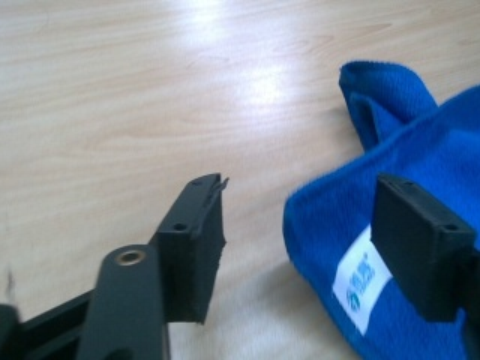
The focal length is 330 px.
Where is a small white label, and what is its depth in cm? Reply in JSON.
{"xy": [363, 275], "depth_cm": 12.7}
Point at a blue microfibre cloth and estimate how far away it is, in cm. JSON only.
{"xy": [470, 146], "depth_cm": 17.3}
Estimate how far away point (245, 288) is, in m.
0.130
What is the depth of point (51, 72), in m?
0.209
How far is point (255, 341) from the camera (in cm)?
11.8
